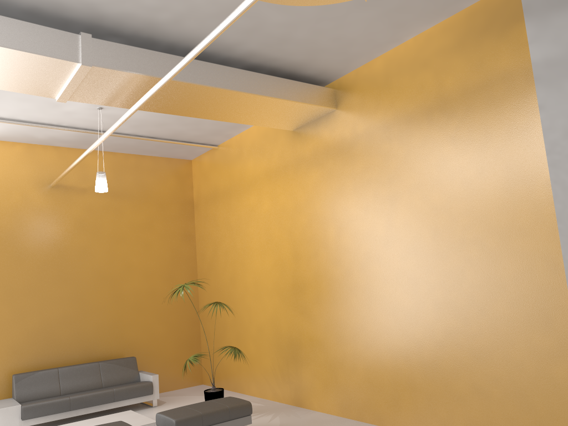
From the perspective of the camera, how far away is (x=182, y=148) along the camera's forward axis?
30.8 ft

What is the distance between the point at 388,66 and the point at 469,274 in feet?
8.78

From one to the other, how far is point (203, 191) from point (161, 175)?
0.89 meters

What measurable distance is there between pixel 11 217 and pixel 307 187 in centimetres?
489

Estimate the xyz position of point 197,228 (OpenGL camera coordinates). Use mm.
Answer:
(-1741, -319, -9929)

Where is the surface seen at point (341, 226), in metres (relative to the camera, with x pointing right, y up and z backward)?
(0.77, -0.18, -6.59)

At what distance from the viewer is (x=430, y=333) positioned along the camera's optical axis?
542cm

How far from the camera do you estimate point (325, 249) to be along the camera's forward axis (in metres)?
6.83

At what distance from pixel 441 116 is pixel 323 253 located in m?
2.48

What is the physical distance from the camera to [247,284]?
8.40 m

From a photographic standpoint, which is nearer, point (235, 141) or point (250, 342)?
point (250, 342)

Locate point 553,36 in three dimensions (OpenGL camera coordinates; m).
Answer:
(2.49, 1.63, -4.56)

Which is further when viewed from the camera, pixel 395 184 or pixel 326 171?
pixel 326 171

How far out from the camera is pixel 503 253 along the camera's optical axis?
188 inches

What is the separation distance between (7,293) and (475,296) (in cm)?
698

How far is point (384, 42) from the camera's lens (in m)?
5.80

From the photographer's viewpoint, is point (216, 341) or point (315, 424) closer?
point (315, 424)

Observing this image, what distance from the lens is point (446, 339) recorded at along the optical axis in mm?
5255

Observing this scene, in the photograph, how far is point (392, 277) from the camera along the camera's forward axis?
19.2 feet

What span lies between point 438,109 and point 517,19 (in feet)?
3.71

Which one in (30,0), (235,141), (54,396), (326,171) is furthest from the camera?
(235,141)

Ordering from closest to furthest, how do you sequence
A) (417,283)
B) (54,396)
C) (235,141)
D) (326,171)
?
(417,283)
(326,171)
(54,396)
(235,141)

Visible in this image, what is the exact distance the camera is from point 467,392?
5.03 meters
